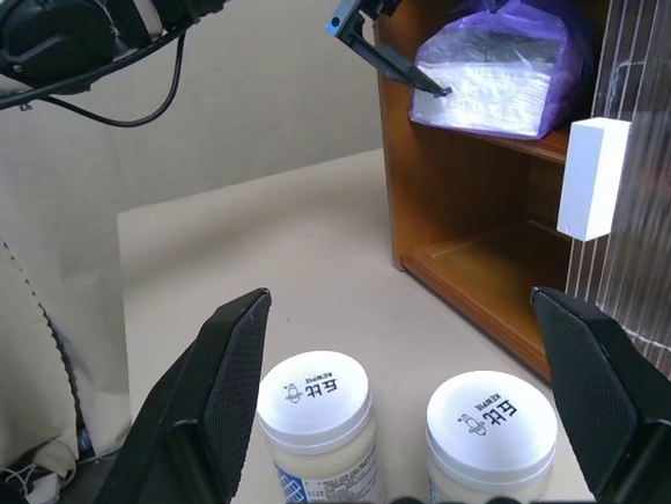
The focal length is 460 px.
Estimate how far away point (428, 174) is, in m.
0.373
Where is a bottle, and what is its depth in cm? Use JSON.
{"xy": [315, 406], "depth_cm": 18.8}
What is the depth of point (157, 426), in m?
0.067
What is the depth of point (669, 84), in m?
0.166
